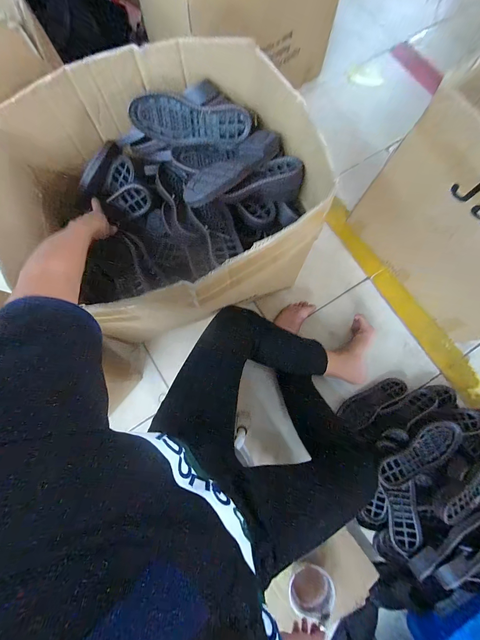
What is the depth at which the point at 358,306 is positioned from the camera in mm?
968

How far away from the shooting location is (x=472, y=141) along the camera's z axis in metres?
0.539

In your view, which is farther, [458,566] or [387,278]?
[387,278]

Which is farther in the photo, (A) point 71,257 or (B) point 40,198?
(B) point 40,198

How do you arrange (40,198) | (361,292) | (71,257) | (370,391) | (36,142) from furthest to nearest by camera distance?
(361,292)
(370,391)
(40,198)
(36,142)
(71,257)

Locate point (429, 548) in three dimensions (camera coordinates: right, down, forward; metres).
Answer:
(0.451, 0.545, 0.639)

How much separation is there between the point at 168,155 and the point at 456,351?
1067mm

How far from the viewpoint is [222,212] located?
0.613m

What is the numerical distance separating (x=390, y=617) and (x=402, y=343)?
789 mm

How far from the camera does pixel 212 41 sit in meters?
0.541

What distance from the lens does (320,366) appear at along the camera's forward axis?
0.812 metres

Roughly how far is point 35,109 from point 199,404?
27.45 inches

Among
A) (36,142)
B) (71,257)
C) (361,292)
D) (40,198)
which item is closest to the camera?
(71,257)

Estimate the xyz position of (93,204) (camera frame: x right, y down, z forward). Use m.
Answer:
(-0.349, -0.275, 0.638)

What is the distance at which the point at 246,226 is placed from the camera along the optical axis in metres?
0.622

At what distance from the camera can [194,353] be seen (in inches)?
26.79

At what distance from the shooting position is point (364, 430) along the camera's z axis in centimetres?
77.3

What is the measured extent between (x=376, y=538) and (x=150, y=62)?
1.317 metres

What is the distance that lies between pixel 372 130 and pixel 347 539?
1.520 meters

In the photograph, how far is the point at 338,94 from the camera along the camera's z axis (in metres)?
1.182

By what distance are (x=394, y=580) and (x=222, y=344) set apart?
87.0 cm

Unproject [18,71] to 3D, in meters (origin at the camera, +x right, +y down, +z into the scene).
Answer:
(-0.558, -0.626, 0.675)

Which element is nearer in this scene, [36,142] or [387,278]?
[36,142]
